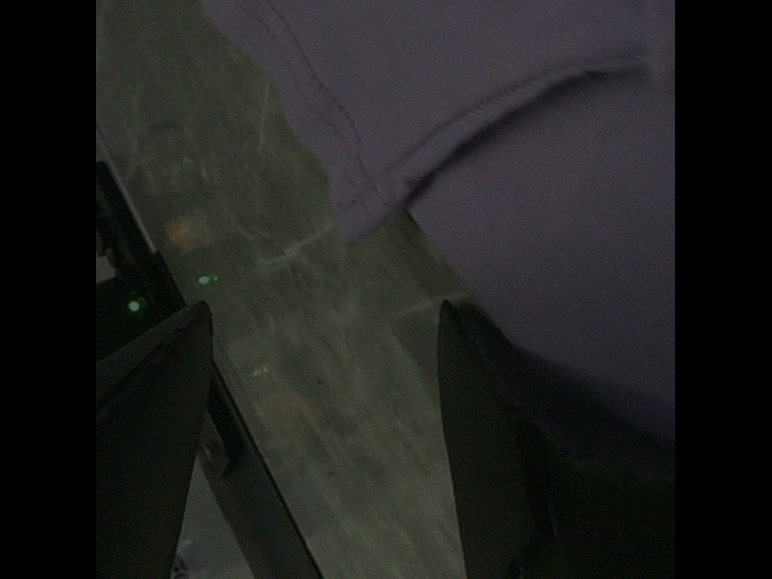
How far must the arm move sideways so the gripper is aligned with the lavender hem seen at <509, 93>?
2.9 cm right
